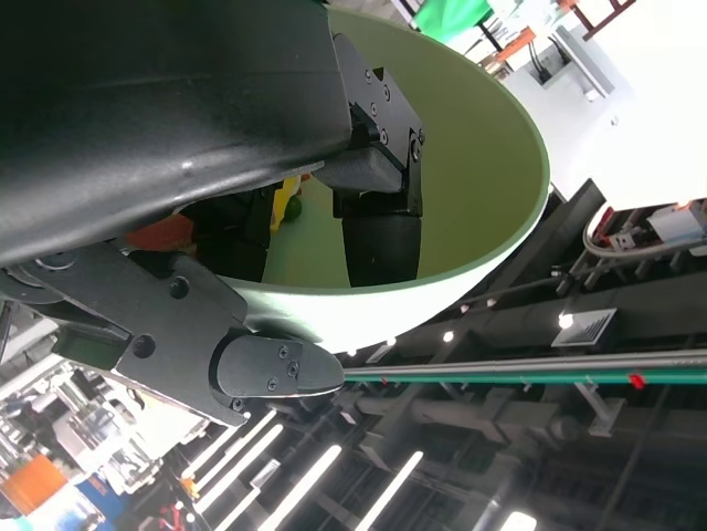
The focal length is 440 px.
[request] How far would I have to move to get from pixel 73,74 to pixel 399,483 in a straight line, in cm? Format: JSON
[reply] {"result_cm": 524.9}
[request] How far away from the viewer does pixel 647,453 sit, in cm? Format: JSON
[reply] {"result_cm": 334.5}
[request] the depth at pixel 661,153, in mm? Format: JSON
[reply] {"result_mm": 1957}
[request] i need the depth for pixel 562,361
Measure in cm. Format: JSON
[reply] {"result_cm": 383.9}
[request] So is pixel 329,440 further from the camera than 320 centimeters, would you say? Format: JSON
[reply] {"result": true}
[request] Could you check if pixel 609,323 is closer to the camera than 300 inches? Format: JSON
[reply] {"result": true}
